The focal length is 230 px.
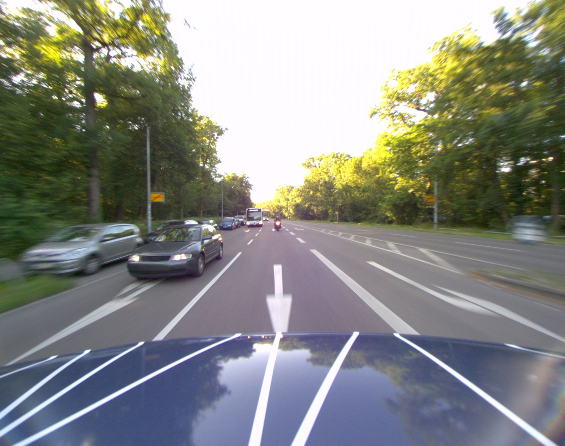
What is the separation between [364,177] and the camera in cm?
4774

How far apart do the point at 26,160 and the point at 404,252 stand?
18906mm

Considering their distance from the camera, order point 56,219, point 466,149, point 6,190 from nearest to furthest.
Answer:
point 6,190
point 56,219
point 466,149

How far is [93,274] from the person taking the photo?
22.0 ft

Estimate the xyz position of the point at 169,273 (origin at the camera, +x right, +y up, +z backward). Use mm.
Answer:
(-2637, -1167, -5325)

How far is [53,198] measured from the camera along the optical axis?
1199cm

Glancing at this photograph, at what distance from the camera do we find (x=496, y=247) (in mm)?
10540

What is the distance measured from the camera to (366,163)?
154 feet

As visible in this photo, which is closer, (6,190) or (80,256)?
(80,256)

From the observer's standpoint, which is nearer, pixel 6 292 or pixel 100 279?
pixel 6 292

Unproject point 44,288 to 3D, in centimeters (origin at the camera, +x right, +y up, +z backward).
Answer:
(-556, -152, -531)

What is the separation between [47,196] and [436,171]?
2430cm

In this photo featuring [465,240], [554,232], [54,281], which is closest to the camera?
[54,281]

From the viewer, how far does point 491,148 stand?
13.4 metres

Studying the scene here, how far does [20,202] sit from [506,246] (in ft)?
73.1

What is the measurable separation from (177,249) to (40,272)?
3.50m

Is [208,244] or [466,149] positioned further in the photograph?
[466,149]

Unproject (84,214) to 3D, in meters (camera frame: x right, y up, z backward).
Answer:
(-11.23, 0.47, -12.84)

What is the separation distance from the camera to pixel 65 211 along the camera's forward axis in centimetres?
1279

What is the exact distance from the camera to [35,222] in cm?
873

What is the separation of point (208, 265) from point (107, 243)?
3312 millimetres

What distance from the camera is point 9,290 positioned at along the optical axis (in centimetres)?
468

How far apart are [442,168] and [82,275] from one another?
67.3 feet
